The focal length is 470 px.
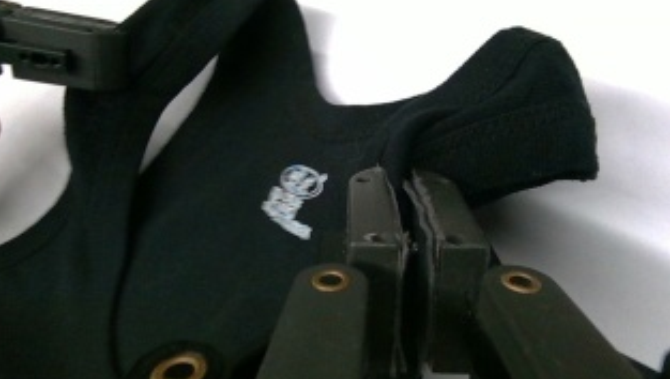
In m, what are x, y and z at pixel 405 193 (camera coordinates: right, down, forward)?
(0.016, 0.001, 0.102)

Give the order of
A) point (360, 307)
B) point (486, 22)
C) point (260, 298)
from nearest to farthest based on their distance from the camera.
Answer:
1. point (360, 307)
2. point (260, 298)
3. point (486, 22)

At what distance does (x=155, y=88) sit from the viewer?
0.19 m

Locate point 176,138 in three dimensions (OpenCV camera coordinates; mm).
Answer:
(-73, -24, 218)

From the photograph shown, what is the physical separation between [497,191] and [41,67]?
17.0 centimetres

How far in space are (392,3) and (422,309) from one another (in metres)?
0.17

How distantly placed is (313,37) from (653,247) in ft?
0.54

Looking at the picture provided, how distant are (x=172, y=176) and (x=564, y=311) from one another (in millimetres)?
178

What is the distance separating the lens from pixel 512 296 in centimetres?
6.7

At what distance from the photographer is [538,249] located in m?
0.14

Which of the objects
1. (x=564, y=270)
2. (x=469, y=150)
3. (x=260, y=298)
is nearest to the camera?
(x=469, y=150)

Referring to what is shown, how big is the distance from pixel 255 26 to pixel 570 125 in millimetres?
160

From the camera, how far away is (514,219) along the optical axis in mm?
141

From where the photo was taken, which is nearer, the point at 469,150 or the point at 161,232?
the point at 469,150

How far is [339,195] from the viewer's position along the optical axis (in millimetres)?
166

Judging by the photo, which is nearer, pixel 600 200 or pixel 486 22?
pixel 600 200

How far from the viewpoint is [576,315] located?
0.06 meters

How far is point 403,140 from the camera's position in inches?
4.32

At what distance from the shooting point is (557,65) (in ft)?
0.31

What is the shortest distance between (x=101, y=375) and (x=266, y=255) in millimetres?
72

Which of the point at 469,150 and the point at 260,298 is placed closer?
the point at 469,150

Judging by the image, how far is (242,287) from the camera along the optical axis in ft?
0.55

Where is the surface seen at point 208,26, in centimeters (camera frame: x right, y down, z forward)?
(-5.2, -6.7, 19.0)
